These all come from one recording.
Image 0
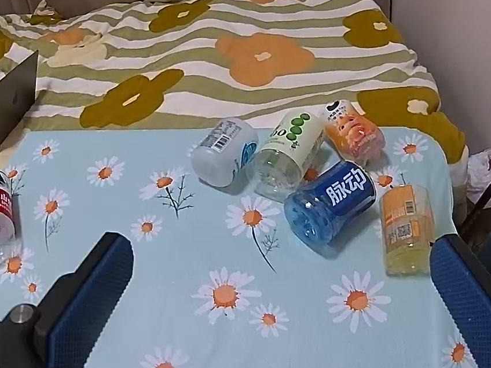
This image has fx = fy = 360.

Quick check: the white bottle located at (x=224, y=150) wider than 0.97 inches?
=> yes
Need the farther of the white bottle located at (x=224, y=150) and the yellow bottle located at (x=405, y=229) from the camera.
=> As for the white bottle located at (x=224, y=150) and the yellow bottle located at (x=405, y=229), the farther away is the white bottle.
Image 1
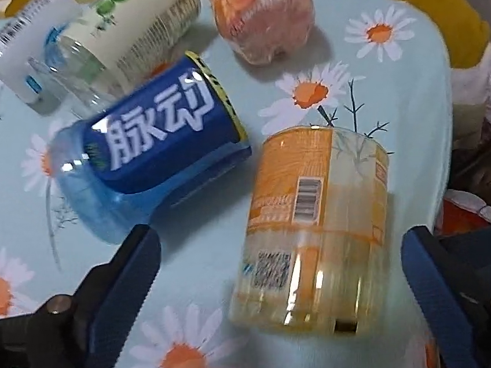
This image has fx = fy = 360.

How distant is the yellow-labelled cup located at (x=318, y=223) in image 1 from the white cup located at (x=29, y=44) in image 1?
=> The segment joining the white cup located at (x=29, y=44) in image 1 and the yellow-labelled cup located at (x=318, y=223) in image 1 has a length of 8.6 inches.
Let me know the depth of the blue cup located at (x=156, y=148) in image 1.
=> The z-distance from the camera to the blue cup located at (x=156, y=148) in image 1 is 5.6 inches.
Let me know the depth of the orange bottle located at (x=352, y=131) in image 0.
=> Measured from the camera, the orange bottle located at (x=352, y=131) in image 0 is 17.2 inches away.
